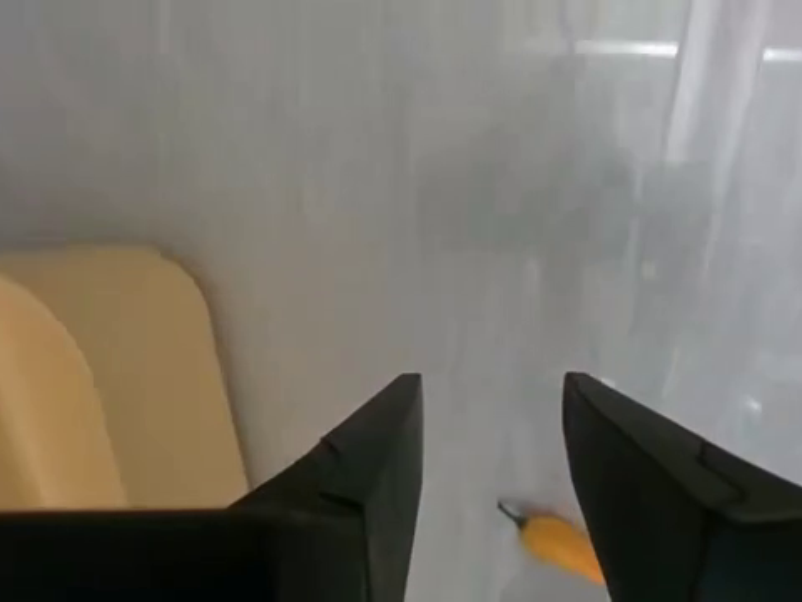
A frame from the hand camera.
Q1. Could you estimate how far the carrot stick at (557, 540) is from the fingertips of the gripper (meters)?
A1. 0.151 meters

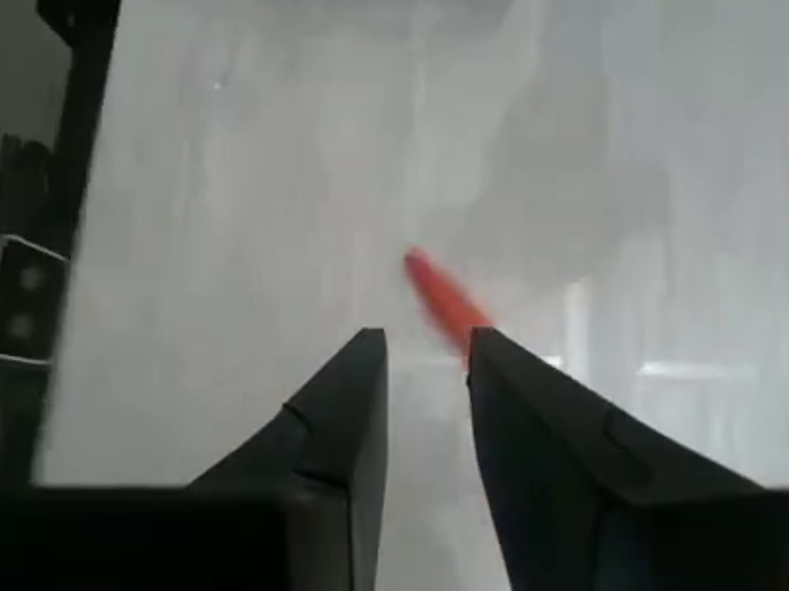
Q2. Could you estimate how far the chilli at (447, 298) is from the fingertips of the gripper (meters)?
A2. 0.145 meters

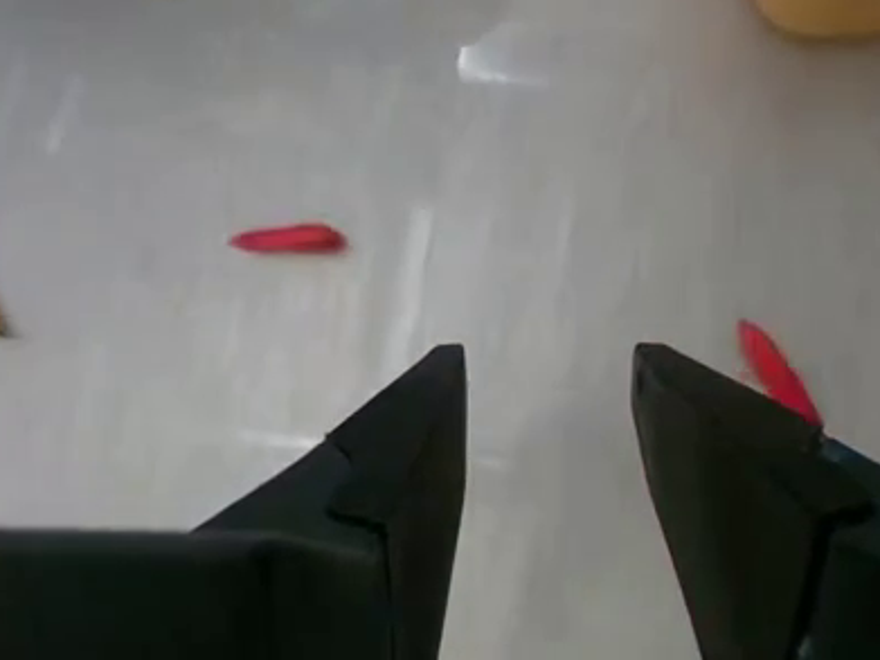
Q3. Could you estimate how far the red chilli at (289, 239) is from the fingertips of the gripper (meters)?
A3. 0.267 meters

